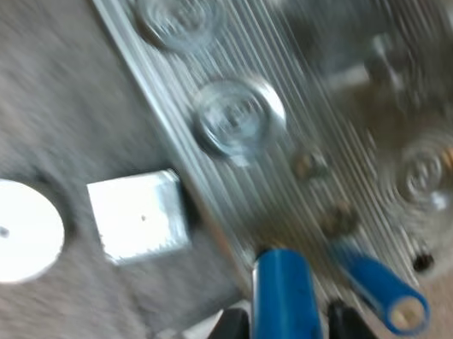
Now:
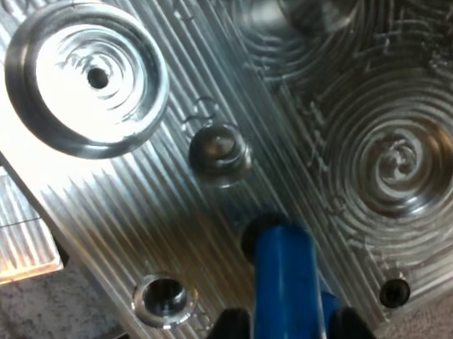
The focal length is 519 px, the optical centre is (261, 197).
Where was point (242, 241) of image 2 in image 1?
[322, 222]
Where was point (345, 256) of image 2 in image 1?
[388, 235]
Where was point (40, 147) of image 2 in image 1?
[203, 157]
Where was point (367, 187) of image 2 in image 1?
[404, 189]
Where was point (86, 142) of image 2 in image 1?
[229, 155]
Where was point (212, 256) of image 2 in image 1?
[302, 232]
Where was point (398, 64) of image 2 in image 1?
[424, 110]
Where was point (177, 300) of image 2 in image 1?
hidden
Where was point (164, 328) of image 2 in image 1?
hidden
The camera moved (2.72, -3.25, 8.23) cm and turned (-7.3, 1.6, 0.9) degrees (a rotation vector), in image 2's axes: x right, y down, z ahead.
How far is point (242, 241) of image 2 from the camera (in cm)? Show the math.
Match in image 1: (322, 222)
Lens distortion: small
With the camera's turn undone = (322, 222) rotated by (7.3, -1.6, -0.9) degrees = (307, 155)
Shift in y = 155 − 241 = -86 px
Pixels from centre = 155 − 197 = -42 px
Depth = (focal length × move down − pixels from centre × move ahead) / shift = (519 × (-3.25) − (-42) × 8.23) / (-86) = (-1686.75 − (-345.66)) / (-86) = -1341.09 / (-86) = 15.6 cm
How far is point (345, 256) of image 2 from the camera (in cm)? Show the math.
Match in image 1: (388, 235)
Lens distortion: small
With the camera's turn undone = (388, 235) rotated by (7.3, -1.6, -0.9) degrees = (373, 167)
Shift in y = 167 − 256 = -89 px
Pixels from centre = 167 − 197 = -30 px
Depth = (focal length × move down − pixels from centre × move ahead) / shift = (519 × (-3.25) − (-30) × 8.23) / (-89) = (-1686.75 − (-246.9)) / (-89) = -1439.85 / (-89) = 16.2 cm
